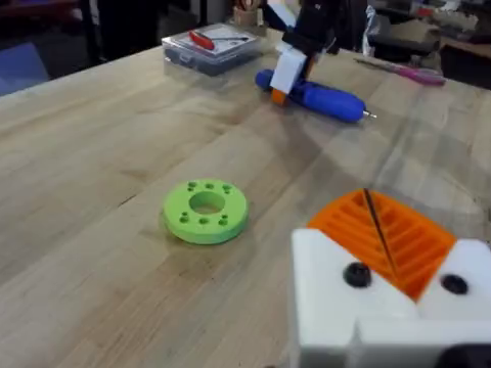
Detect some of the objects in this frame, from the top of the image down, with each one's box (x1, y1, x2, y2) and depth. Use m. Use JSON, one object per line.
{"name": "clear plastic box", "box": [162, 24, 260, 76], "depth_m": 0.721}
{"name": "pink scissors", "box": [355, 58, 446, 86], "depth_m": 0.830}
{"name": "green round disc", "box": [162, 179, 249, 244], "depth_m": 0.412}

